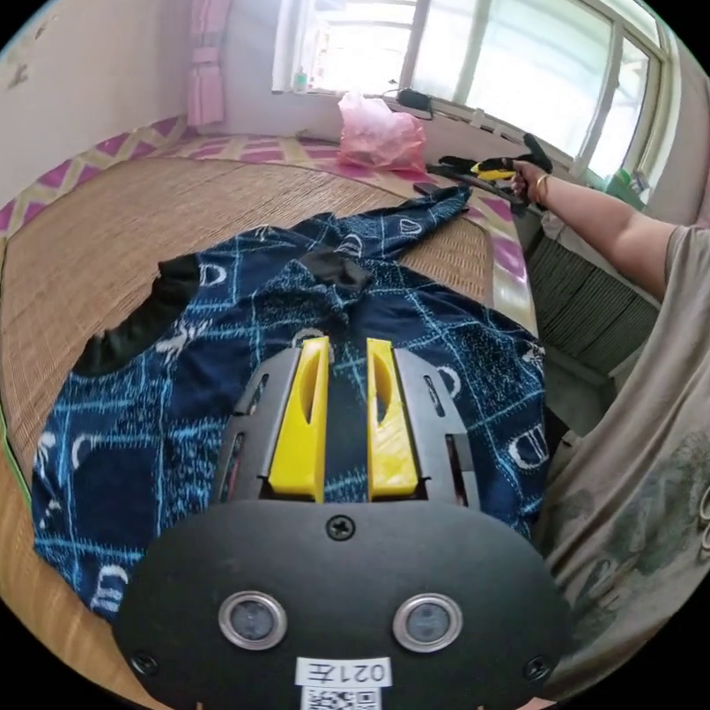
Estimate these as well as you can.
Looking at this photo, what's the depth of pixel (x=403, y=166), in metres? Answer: Somewhere near 0.905 metres.
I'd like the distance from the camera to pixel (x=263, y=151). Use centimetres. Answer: 96.5 centimetres, roughly.
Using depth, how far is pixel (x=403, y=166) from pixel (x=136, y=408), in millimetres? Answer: 1237 millimetres or so.
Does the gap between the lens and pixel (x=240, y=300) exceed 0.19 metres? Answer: yes
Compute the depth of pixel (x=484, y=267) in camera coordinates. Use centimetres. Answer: Pixel (x=484, y=267) sits about 52.7 centimetres away.
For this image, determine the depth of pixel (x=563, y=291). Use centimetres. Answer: Around 121.5 centimetres.
